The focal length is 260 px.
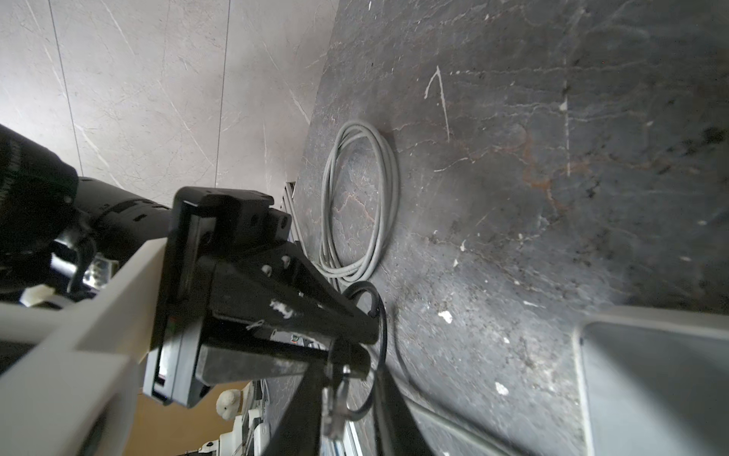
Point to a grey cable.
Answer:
(355,198)

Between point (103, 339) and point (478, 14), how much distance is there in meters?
0.270

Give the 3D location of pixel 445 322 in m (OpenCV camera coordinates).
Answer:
(0.072, 0.066, 0.192)

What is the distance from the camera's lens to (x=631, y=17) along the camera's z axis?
4.54 inches

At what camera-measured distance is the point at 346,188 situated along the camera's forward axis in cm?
36.5

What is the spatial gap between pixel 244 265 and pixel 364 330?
0.064 metres

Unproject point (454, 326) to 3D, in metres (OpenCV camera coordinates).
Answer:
(0.076, 0.066, 0.185)

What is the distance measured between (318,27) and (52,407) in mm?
641

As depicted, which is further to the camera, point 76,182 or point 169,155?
point 169,155

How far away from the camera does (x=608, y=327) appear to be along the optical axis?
9.1 cm

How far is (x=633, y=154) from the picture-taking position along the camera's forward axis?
0.364 feet

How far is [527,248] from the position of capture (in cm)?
14.6

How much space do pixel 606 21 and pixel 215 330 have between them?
0.231 metres

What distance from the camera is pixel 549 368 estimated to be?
132mm

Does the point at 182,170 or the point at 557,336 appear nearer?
the point at 557,336

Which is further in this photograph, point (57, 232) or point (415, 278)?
point (415, 278)

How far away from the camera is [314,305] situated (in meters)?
0.122

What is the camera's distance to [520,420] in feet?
0.464
